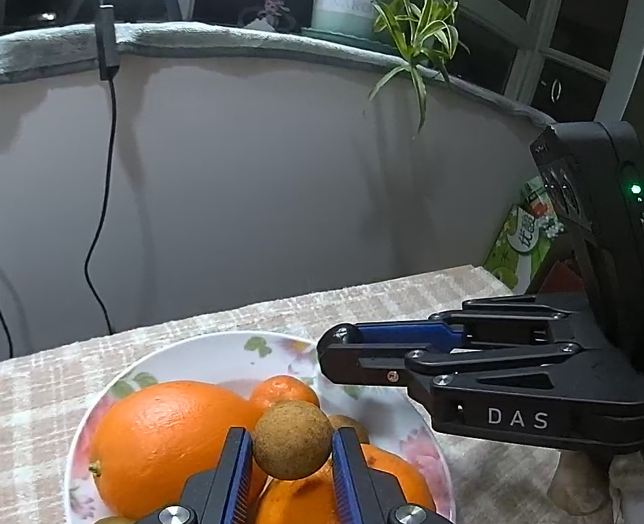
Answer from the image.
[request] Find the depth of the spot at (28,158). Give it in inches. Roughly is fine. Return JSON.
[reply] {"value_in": 11}
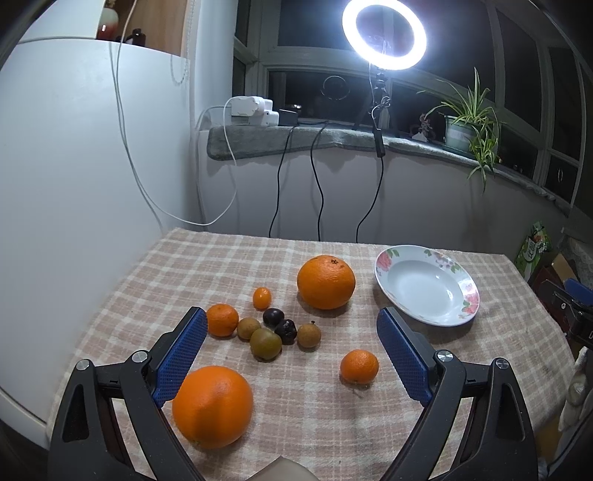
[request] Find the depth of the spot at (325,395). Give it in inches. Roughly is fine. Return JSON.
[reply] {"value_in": 7}
